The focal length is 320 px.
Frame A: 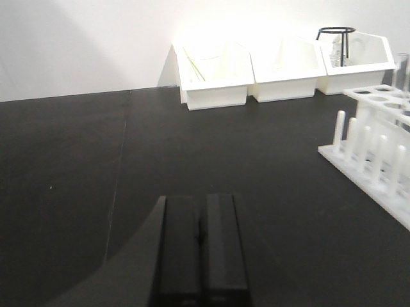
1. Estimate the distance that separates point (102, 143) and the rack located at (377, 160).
438 mm or so.
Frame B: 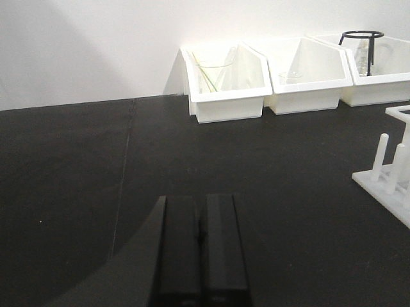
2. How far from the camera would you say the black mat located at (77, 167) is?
Maybe 508 mm.
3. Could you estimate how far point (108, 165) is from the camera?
506 mm from the camera.
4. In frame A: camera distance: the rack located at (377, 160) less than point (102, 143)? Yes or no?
yes
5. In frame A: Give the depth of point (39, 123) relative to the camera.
I'd estimate 683 mm.
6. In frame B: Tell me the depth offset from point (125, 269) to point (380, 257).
That's about 241 mm.
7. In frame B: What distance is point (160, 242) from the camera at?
It's 86 mm away.
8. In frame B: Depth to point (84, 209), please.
About 409 mm.
